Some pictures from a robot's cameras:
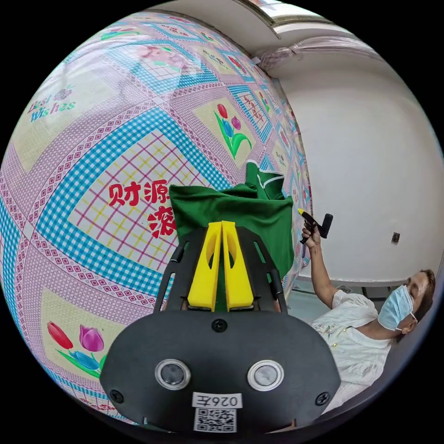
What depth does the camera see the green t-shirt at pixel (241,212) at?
339mm
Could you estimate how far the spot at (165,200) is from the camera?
218mm
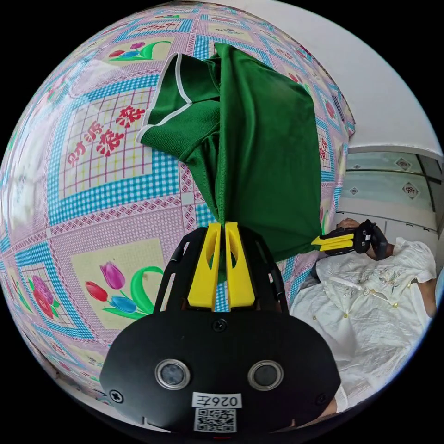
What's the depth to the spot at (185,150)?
205mm
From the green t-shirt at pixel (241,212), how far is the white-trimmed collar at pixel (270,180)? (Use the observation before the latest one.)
279mm
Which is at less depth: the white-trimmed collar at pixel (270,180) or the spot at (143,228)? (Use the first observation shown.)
the spot at (143,228)
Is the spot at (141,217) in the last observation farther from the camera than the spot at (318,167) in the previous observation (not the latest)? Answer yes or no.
no
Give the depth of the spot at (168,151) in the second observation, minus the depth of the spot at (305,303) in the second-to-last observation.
-2408mm
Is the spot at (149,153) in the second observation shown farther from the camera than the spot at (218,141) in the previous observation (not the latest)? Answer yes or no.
no
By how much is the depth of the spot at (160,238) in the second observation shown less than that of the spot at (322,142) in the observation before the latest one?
883mm
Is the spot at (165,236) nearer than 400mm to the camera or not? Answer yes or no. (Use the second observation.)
yes
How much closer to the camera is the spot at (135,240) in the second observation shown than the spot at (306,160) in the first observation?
1117mm
